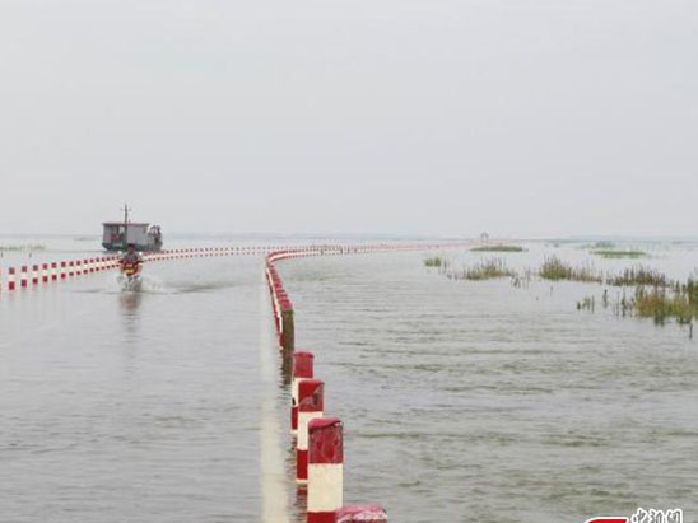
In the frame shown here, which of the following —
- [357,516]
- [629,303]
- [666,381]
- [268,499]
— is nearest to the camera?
[357,516]

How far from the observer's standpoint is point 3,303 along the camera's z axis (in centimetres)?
3772

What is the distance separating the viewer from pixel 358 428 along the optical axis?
565 inches

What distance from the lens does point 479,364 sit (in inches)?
874

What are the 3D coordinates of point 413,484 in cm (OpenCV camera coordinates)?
(49, 169, 1107)

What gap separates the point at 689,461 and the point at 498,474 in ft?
6.46

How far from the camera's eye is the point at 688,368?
2234 centimetres

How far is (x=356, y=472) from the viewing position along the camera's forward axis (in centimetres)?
1150

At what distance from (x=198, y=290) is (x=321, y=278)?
1435 centimetres

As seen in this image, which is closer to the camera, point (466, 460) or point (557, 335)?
point (466, 460)

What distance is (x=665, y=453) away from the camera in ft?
42.6

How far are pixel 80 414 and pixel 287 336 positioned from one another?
17.6 feet

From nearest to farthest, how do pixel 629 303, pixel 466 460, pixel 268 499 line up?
pixel 268 499, pixel 466 460, pixel 629 303

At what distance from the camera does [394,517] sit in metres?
9.69

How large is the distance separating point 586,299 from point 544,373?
19642 mm

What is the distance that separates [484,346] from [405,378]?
21.0 ft

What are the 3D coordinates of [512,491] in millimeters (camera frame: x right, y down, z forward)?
(1205, 1700, 10800)

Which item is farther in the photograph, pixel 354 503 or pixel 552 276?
pixel 552 276

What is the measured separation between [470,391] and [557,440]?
458 cm

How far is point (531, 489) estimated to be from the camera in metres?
10.9

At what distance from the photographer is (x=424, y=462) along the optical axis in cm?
1215

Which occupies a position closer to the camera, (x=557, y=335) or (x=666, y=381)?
(x=666, y=381)

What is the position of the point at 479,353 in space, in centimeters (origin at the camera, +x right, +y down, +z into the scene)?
(218, 153, 2441)
